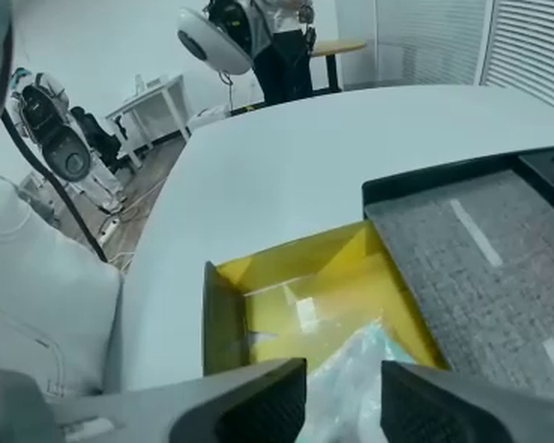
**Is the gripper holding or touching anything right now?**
Its jaws are open around a clear plastic bag, but it's hard to tell whether they are touching it.

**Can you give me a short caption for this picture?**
A gripper reaches toward a clear plastic bag in a yellow-lined bin on a white table.

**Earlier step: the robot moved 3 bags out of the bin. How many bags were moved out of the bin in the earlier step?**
3 bags

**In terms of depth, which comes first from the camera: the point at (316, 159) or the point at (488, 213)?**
The point at (488, 213).

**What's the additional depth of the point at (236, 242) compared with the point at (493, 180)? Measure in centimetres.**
Approximately 12.4 centimeters.

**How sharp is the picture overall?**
It is fairly soft and low in resolution, with fine details blurred.

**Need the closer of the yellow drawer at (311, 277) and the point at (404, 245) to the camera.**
The point at (404, 245).

